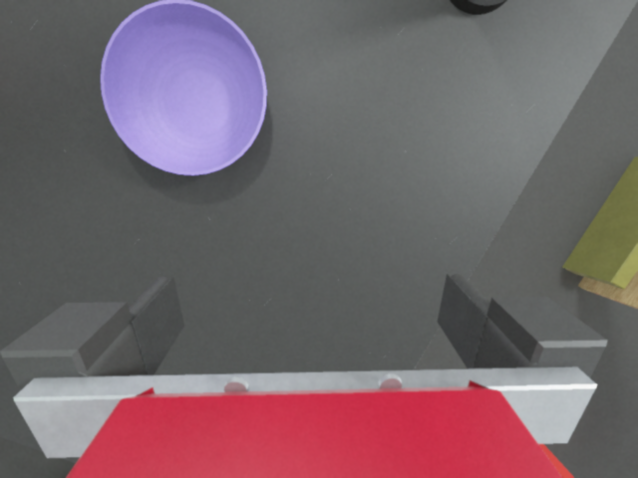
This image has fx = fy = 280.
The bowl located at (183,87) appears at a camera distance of 319 mm.
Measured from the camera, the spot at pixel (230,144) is 323 mm away.
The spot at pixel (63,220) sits 345 mm from the camera.
